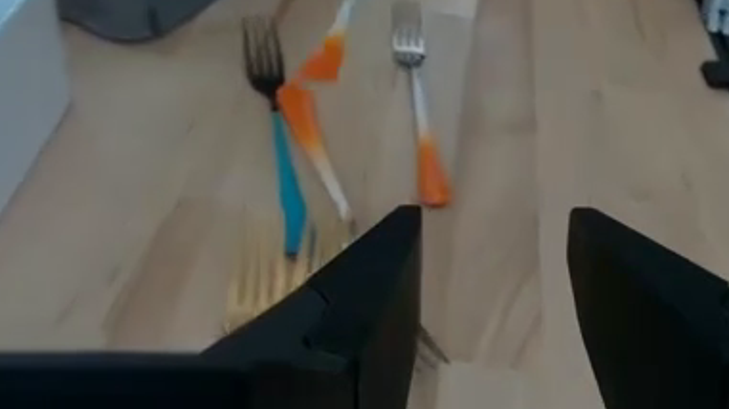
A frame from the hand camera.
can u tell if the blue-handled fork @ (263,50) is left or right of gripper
I'm going with left.

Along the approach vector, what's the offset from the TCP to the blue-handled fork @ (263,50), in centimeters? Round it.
About 30cm, forward only.

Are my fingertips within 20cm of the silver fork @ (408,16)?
no

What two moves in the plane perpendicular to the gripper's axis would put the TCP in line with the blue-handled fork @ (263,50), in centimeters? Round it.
Shift 13cm to the left and 3cm down.

